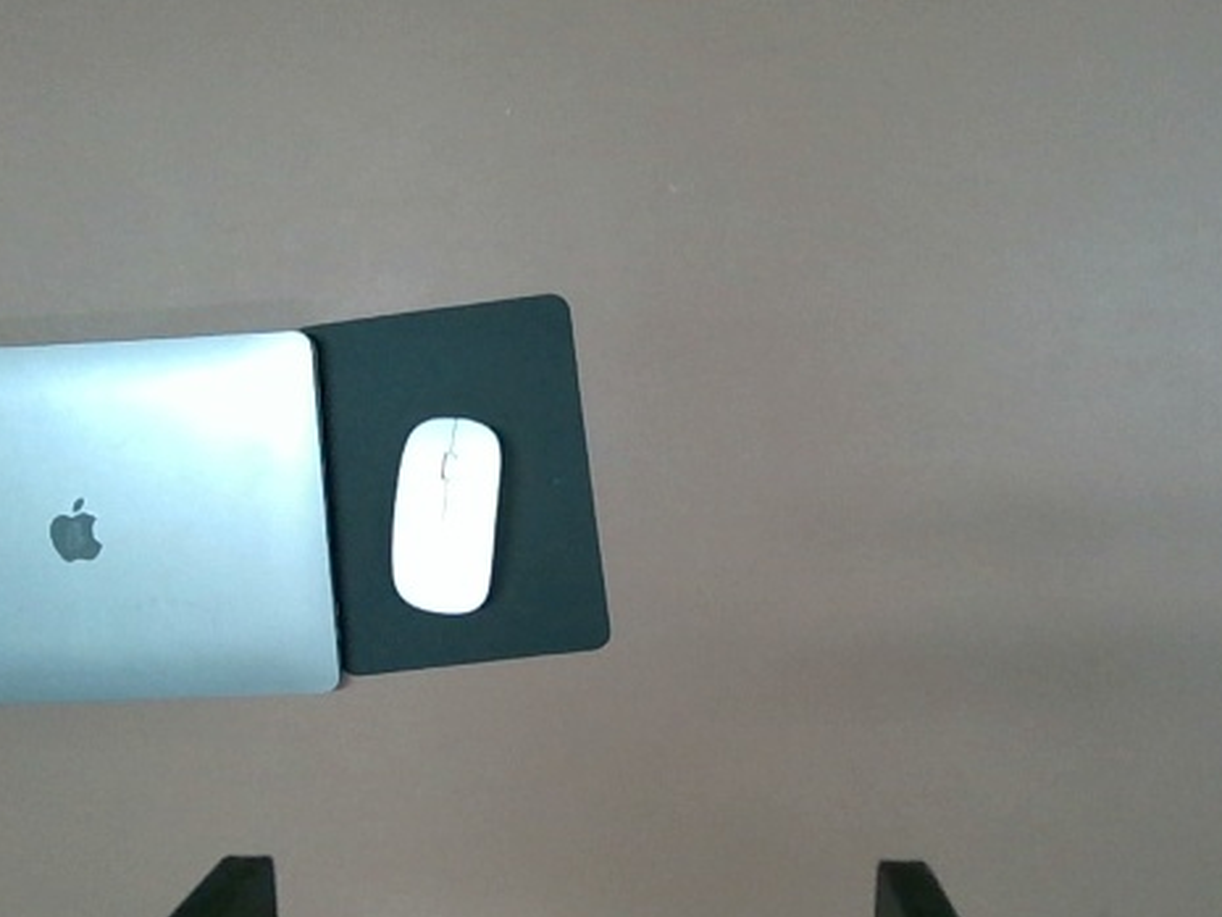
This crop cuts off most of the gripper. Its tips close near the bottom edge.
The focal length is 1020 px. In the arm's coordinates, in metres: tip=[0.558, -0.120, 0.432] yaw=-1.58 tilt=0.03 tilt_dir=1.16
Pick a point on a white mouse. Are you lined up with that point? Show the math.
White mouse: pixel (453, 453)
Where the gripper would land: (641, 576)
Gap right in the image ≈ -0.106 m
Gap up in the image ≈ 0.075 m
Image right, in the arm's axes = (cos(yaw), sin(yaw)) = (cos(-1.58), sin(-1.58)) = (-0.009, -1.000)
Image up, in the arm's axes = (-sin(yaw), cos(yaw)) = (1.000, -0.009)
Move = gap right × image right + gap up × image up = -0.106 × (-0.009, -1.000) + 0.075 × (1.000, -0.009) = (0.076, 0.105) m
Target = tip + move = (0.558, -0.120) + (0.076, 0.105) = (0.634, -0.015) m
Length of the move = √(0.076² + 0.105²) = 0.130 m
Lined up (within 0.02 m)? 0.130 ≥ 0.02, so no
